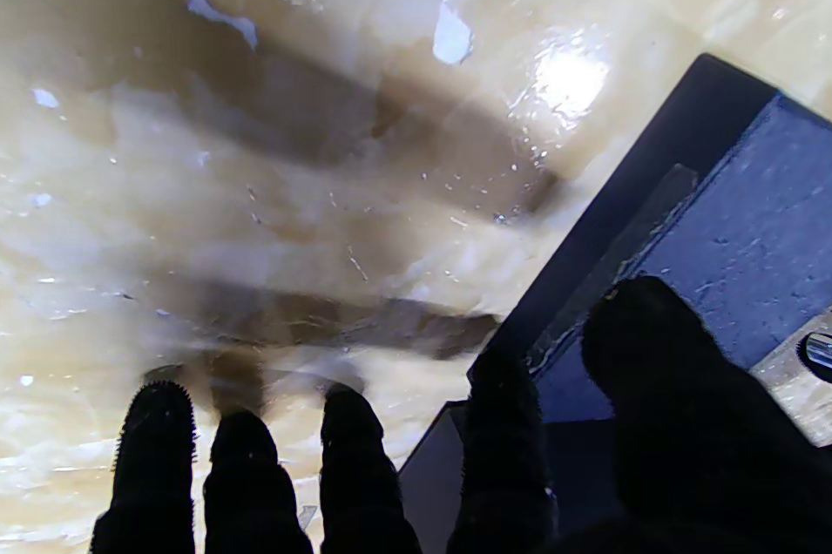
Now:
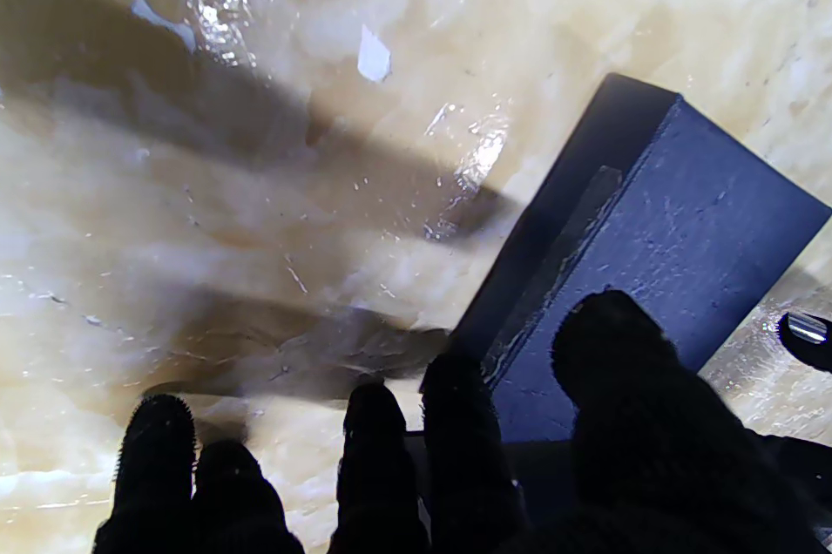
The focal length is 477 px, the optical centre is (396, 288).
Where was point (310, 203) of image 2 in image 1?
[376, 196]
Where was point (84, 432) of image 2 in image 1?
hidden
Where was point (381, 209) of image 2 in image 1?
[449, 198]
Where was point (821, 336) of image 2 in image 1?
moved
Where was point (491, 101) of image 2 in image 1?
[581, 78]
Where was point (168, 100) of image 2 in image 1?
[229, 100]
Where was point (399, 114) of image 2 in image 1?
[476, 99]
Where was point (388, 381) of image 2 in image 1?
[446, 358]
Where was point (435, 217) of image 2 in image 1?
[507, 202]
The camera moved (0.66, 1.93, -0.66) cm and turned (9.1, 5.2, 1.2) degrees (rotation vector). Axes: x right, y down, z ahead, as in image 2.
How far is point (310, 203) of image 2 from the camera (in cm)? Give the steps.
In image 1: (376, 196)
Lens distortion: small
With the camera's turn undone = (376, 196) rotated by (-9.1, -5.2, -1.2) degrees = (332, 273)
Parallax in y = 273 - 203 = 70 px
Pixels from centre = 273 - 288 = -15 px
Depth = (focal length * move down - pixels from centre * move ahead) / parallax = (477 * 1.93 - (-15) * (-0.66)) / 70 = (920.61 - 9.9) / 70 = 910.71 / 70 = 13.0 cm
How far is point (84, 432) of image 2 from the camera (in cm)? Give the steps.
In image 1: hidden, so can't triangulate
Depth by eye ~ 14.4 cm
